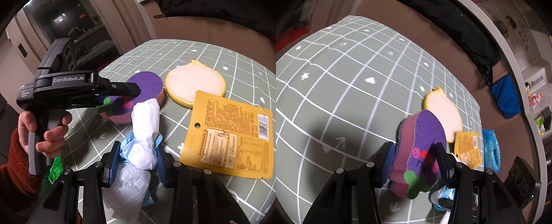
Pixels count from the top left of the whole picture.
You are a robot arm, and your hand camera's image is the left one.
How far away does the green plastic scrap at pixel [55, 169] sit from the point where this was shot? -> approx. 143 mm
depth from camera for the round yellow-rimmed scrubber at pixel [194, 84] -> approx. 138 mm
What's the depth of pixel [207, 96] in this frame? -> approx. 118 mm
how far the green plastic scrap at pixel [55, 169] from the round yellow-rimmed scrubber at pixel [194, 84] -> approx. 292 mm
What's the camera depth reading for pixel [103, 64]? -> approx. 1231 mm
Order pixel [163, 28] and pixel [168, 183] by distance to the camera: which is closest? -> pixel [168, 183]
